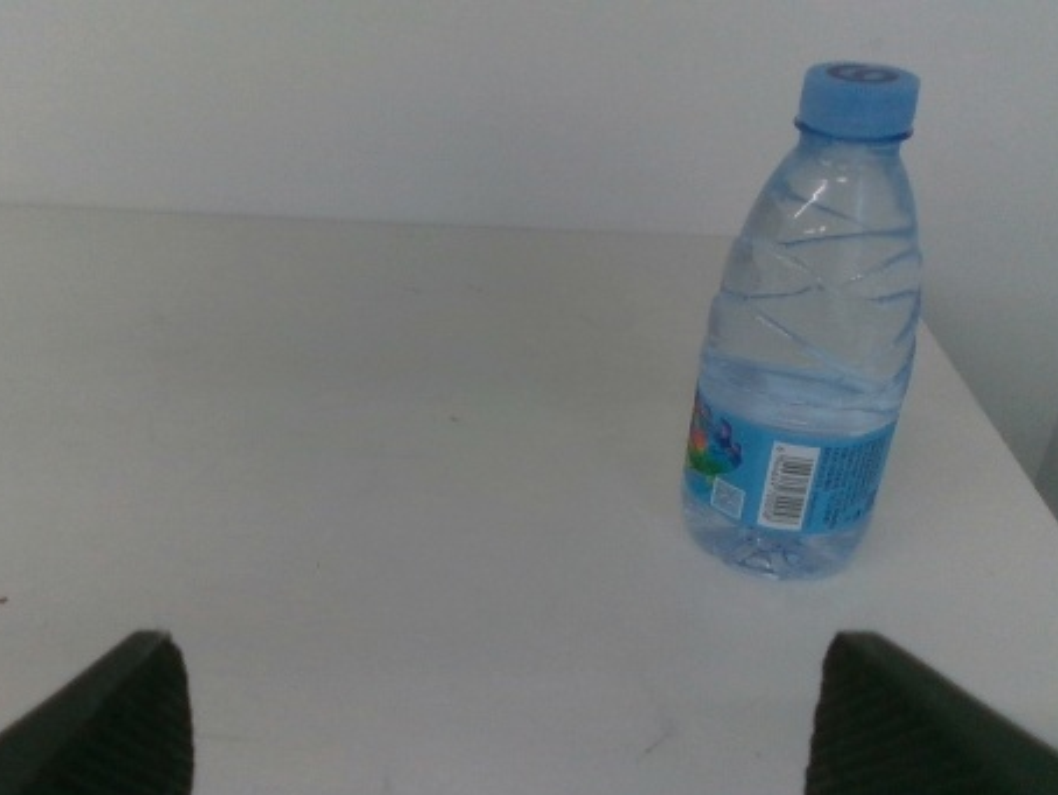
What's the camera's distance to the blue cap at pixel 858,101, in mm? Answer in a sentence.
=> The blue cap at pixel 858,101 lies at roughly 290 millimetres from the camera.
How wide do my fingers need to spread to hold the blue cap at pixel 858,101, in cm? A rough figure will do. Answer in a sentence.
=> From the image, the width of the blue cap at pixel 858,101 is estimated at 3 centimetres.
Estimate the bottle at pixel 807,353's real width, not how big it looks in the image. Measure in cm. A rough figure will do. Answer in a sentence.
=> The breadth of the bottle at pixel 807,353 is about 6 centimetres.
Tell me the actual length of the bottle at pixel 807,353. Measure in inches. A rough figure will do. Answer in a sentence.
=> The longest side of the bottle at pixel 807,353 is approximately 6 inches.
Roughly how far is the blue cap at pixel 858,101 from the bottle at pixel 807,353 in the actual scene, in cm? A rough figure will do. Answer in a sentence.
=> Measured in 3D, the distance from the blue cap at pixel 858,101 to the bottle at pixel 807,353 is 7 centimetres.
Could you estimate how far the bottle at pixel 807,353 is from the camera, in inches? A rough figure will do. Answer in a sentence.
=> The bottle at pixel 807,353 has a depth from the camera of 13 inches.
